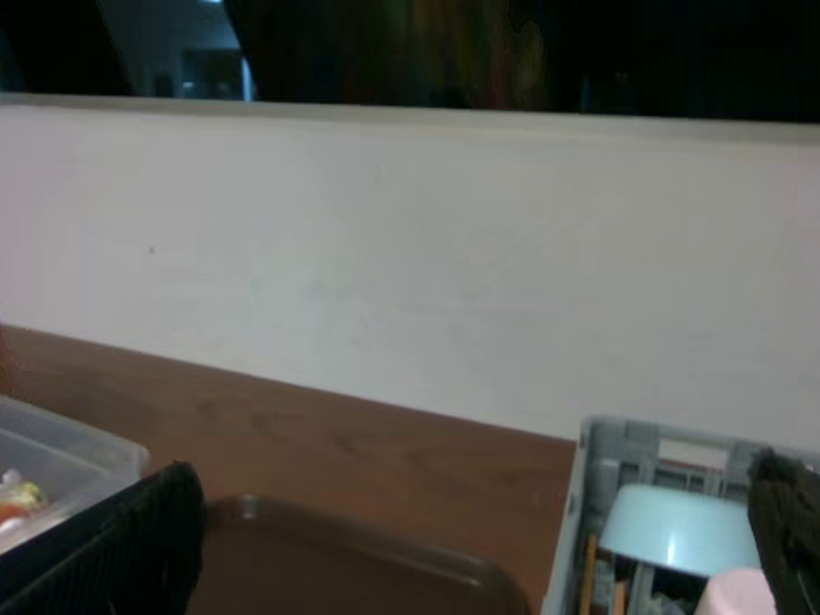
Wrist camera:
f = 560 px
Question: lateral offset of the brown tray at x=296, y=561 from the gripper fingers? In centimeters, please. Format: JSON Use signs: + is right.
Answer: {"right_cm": -14.3}

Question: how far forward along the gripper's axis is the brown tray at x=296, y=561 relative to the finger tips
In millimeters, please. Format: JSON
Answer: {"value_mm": 258}

